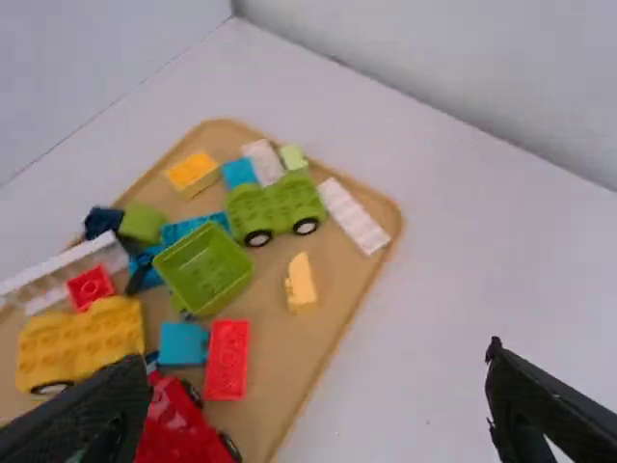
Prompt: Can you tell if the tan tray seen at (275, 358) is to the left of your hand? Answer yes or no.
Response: Yes

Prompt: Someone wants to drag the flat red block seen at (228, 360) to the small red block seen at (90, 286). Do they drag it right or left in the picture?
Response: left

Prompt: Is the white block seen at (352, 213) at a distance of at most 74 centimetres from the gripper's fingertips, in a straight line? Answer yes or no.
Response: Yes

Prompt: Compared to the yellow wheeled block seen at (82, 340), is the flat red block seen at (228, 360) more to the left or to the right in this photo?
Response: right

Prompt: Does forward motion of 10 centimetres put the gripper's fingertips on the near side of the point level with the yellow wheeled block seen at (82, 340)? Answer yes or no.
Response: Yes

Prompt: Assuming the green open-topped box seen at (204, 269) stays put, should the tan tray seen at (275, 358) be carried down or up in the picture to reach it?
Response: up

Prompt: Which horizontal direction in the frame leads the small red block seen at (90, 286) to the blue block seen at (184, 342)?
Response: right

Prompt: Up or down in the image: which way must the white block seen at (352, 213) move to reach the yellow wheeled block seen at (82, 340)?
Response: down

